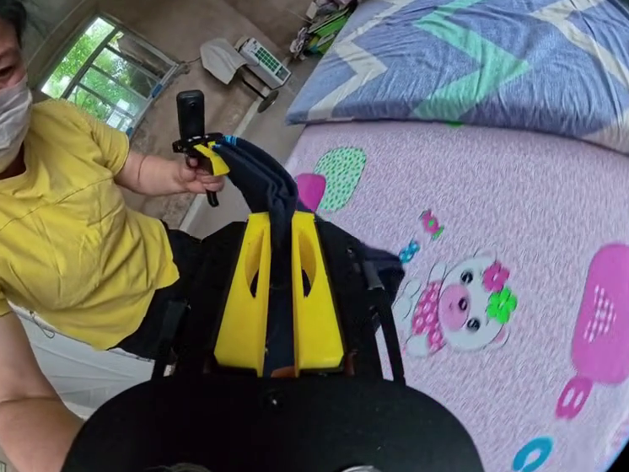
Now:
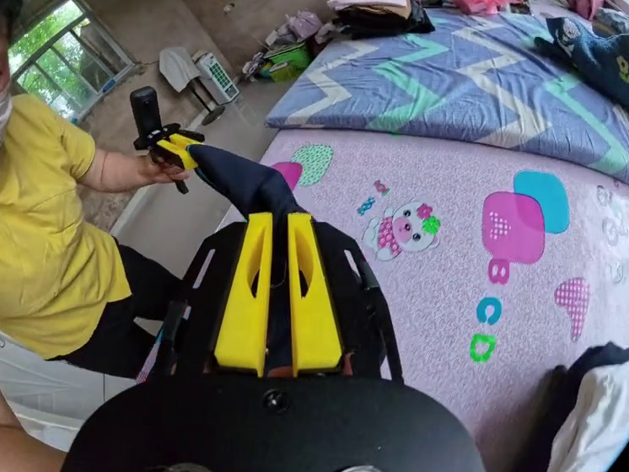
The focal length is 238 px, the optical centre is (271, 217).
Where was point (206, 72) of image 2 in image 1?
[252, 59]
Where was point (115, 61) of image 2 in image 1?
[160, 65]
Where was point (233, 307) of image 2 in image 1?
moved
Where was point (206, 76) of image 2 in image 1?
[253, 62]
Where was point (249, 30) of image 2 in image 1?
[287, 7]
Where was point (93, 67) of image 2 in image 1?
[139, 76]
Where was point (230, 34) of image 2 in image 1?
[269, 14]
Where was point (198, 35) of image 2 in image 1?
[237, 22]
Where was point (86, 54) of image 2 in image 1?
[129, 65]
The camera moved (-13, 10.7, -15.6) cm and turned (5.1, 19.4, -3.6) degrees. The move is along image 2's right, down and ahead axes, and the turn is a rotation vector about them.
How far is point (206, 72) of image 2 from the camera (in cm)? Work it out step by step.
Same point in image 1: (252, 59)
Lens distortion: too large to triangulate
Depth by eye ≈ 242.5 cm
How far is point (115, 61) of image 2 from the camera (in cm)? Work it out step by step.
Same point in image 1: (160, 65)
Lens distortion: too large to triangulate
Depth by eye ≈ 195.5 cm
